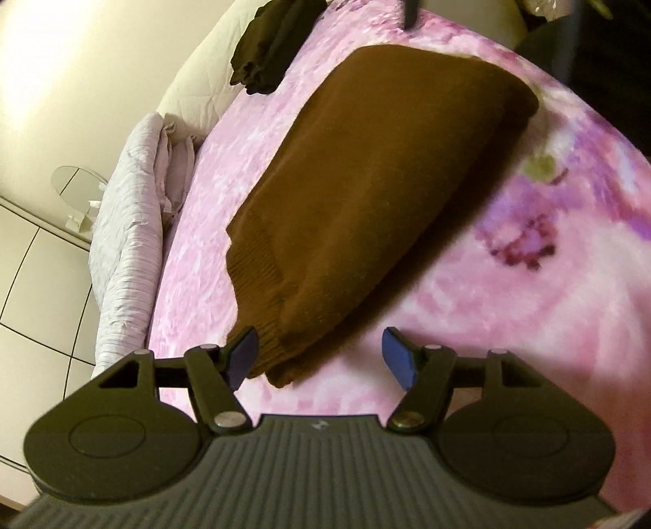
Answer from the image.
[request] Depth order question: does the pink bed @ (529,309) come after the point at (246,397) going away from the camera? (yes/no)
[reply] no
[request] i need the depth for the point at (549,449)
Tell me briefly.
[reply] About 4.1 centimetres.
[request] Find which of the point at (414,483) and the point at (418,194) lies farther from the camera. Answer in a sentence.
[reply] It would be the point at (418,194).
